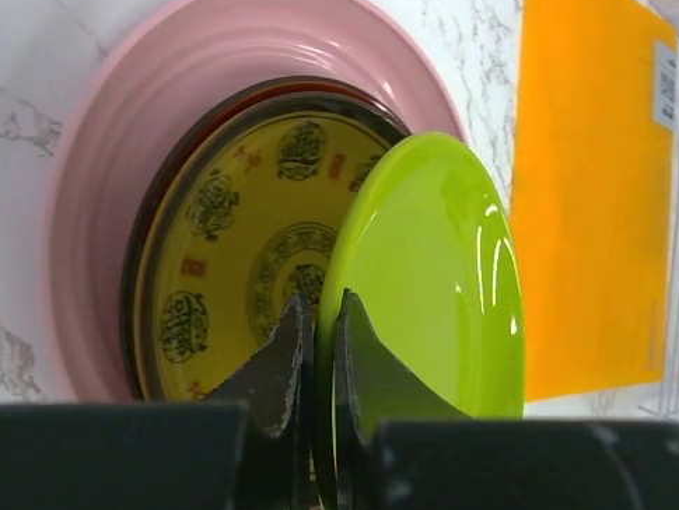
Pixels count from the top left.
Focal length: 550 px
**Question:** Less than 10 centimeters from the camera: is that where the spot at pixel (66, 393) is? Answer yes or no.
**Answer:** No.

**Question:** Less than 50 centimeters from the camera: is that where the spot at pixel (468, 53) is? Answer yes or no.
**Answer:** Yes.

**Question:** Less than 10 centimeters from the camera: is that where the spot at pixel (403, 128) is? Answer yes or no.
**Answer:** No.

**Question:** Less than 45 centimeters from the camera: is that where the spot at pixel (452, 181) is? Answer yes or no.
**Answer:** Yes.

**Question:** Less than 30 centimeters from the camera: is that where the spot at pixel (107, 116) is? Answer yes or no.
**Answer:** Yes.

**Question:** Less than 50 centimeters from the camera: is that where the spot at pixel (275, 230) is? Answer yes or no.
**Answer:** Yes.

